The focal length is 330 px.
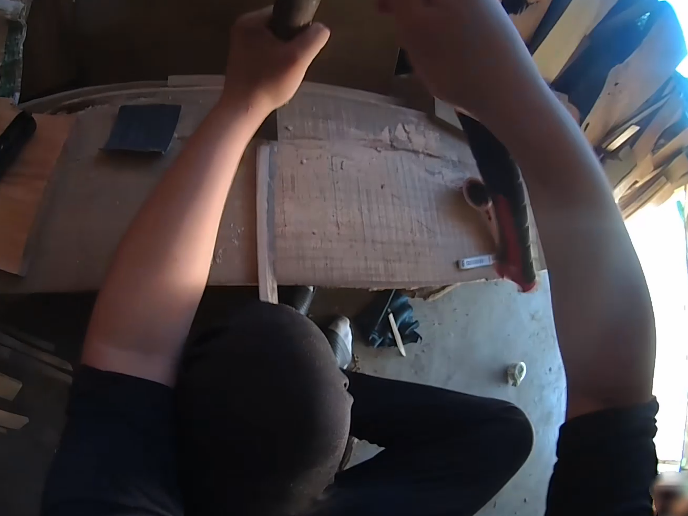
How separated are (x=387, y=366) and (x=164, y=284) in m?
0.664

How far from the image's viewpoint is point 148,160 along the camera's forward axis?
359 mm

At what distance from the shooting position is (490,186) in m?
0.224

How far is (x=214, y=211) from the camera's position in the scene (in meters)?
0.255

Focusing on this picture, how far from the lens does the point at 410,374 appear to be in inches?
31.15

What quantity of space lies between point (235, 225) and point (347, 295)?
0.420 metres

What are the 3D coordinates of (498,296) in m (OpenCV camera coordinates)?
(0.511, 0.116, 0.976)

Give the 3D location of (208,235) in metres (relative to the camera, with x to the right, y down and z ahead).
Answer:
(-0.112, -0.020, 0.254)

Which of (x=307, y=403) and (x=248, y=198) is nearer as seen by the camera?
(x=307, y=403)

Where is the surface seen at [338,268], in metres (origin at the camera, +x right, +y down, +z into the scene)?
(-0.007, 0.015, 0.433)

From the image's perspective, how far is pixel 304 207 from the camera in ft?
1.418

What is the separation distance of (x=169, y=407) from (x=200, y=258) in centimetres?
12.2

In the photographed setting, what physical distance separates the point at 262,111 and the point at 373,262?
26.1 cm

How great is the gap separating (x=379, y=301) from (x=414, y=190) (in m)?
0.347

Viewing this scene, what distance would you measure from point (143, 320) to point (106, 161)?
282 mm

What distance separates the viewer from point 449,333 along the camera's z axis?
34.01 inches

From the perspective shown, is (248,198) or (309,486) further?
(248,198)

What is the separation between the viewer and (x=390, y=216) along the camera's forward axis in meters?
0.479

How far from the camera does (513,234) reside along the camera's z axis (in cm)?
23.7

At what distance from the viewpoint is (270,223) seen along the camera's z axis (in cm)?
40.1
